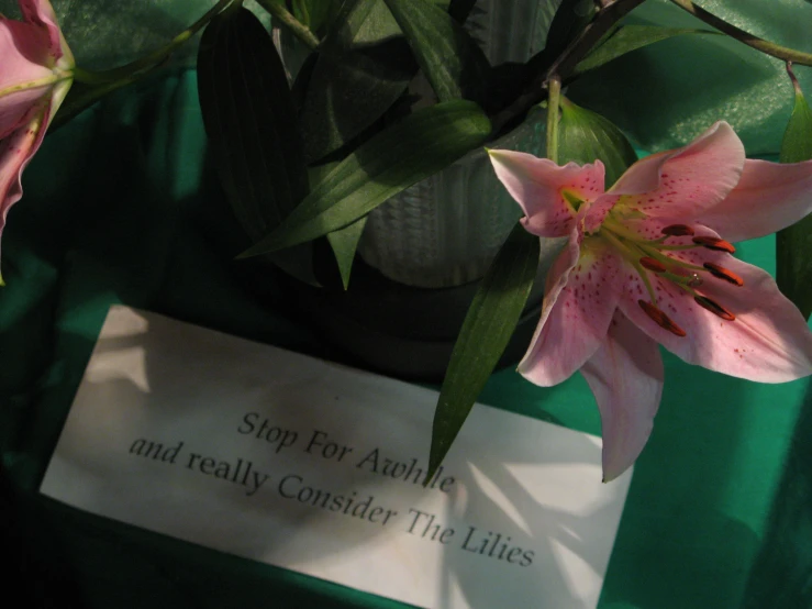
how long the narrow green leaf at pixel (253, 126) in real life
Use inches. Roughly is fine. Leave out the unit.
5
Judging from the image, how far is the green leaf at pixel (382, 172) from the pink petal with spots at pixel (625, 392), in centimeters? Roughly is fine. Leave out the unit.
14
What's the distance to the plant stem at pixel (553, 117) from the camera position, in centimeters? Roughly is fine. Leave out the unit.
50
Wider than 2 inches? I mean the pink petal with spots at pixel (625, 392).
No
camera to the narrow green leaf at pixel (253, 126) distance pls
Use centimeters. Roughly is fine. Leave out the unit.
58
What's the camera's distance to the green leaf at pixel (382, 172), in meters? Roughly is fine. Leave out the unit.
0.53
